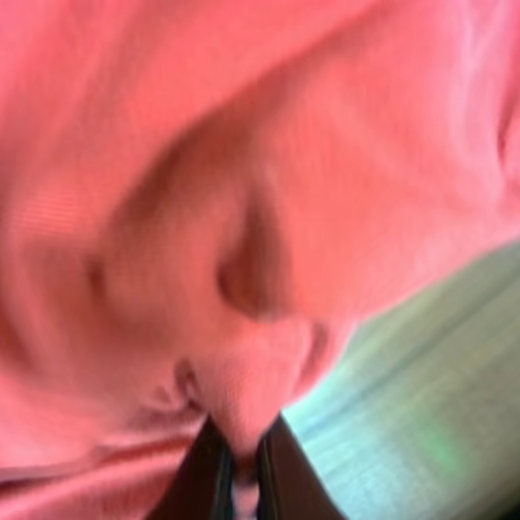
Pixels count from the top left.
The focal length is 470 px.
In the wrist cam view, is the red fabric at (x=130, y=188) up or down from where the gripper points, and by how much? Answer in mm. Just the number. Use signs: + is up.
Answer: 40
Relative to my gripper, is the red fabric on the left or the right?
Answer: left
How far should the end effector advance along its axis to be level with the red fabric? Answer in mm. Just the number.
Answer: 35
